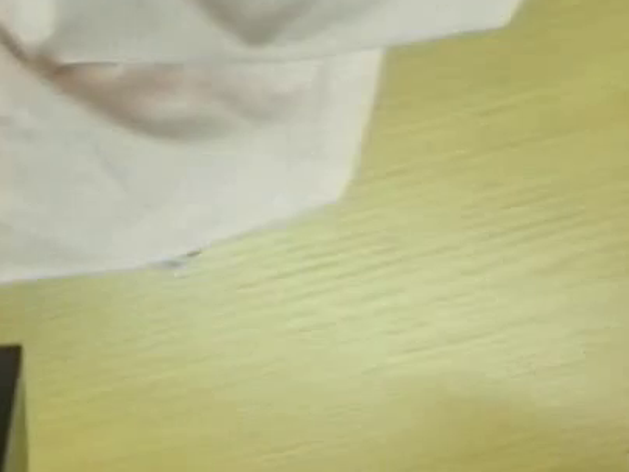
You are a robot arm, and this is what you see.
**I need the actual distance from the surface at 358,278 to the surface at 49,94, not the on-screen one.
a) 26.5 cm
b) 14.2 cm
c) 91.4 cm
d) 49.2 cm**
b

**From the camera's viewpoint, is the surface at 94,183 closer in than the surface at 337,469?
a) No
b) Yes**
b

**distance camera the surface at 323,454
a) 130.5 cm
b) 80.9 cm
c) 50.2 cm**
c

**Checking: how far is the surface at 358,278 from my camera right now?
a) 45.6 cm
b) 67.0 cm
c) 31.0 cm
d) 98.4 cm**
a

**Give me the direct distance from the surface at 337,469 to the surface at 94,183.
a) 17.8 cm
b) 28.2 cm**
a

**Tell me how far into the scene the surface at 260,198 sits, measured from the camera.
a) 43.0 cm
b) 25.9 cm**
a

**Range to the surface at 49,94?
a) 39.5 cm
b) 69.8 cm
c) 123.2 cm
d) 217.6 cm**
a

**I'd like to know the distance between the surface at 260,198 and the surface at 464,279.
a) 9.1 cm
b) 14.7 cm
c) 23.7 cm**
a

